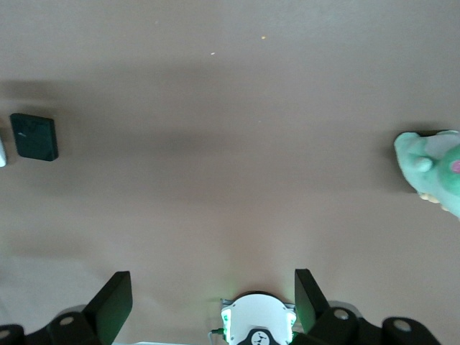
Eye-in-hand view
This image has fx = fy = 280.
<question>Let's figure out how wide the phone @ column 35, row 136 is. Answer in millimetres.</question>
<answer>79mm</answer>
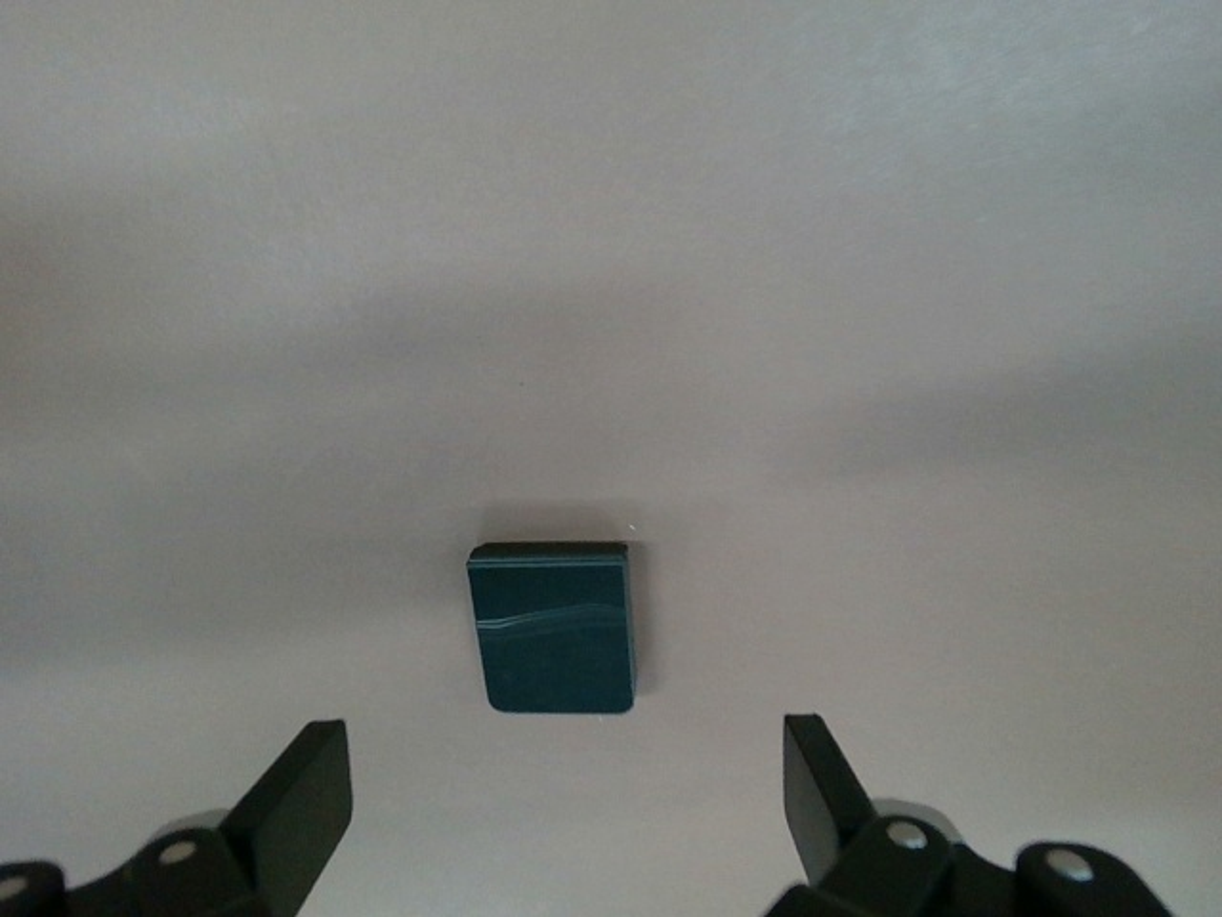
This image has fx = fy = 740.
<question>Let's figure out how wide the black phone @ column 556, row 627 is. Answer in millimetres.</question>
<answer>72mm</answer>
